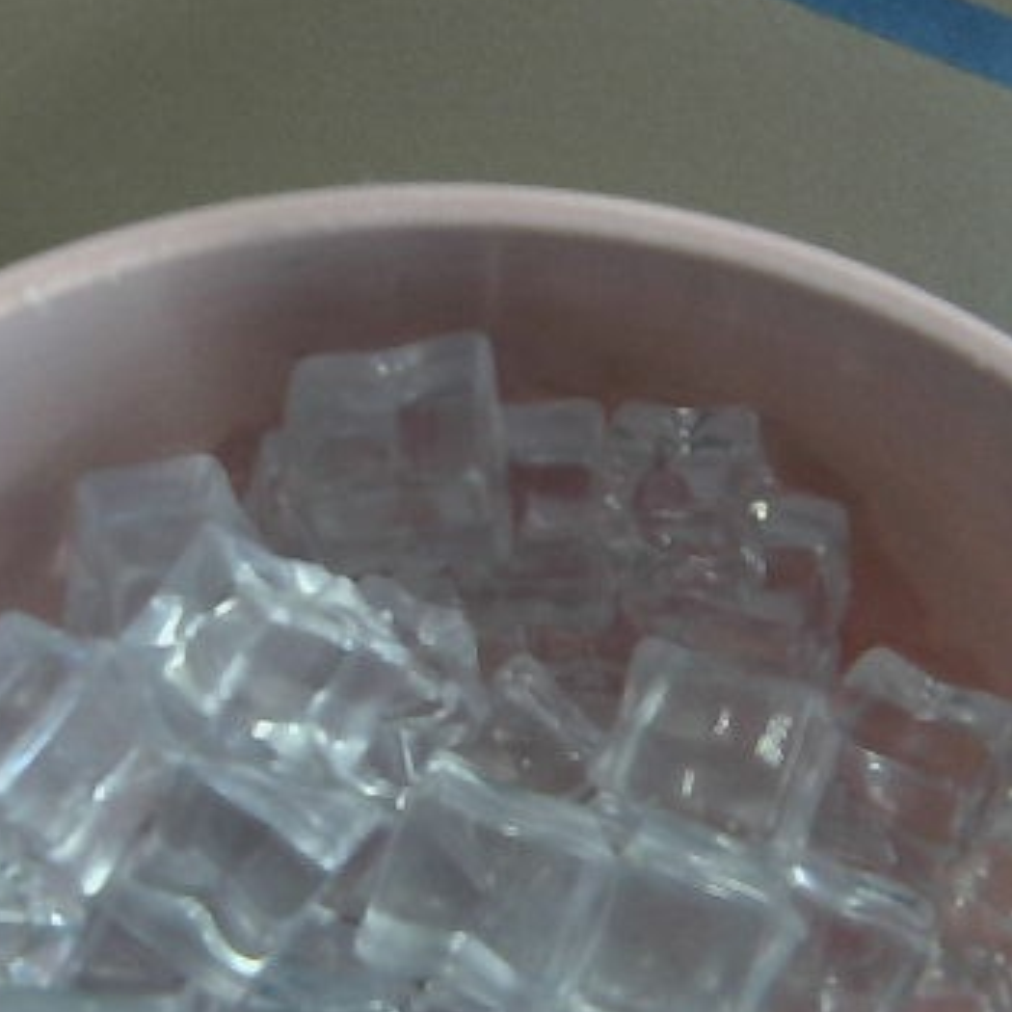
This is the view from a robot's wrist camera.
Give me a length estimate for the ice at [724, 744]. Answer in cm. 2.8
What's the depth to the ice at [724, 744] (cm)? 17.0
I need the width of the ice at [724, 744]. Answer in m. 0.020
